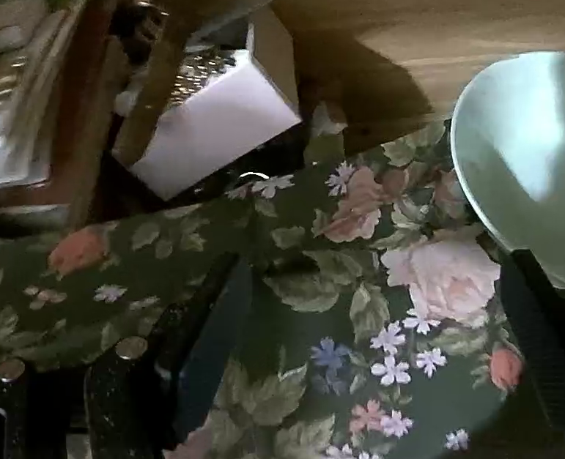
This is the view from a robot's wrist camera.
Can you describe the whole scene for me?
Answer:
A dark green covering with a pattern of roses and small flowers fills much of the view, with black gripper parts reaching in over it. A pale green round object like a bowl is at the right. Toward the upper left, a white open box holding shiny gold-coloured items sits among other clutter.
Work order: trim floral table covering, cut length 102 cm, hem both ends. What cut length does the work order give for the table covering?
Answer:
102 cm
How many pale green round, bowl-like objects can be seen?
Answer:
One
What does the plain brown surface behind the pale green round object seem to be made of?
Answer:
Wood
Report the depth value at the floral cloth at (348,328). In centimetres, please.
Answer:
20.5
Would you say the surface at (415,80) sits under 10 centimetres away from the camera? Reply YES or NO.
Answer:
NO
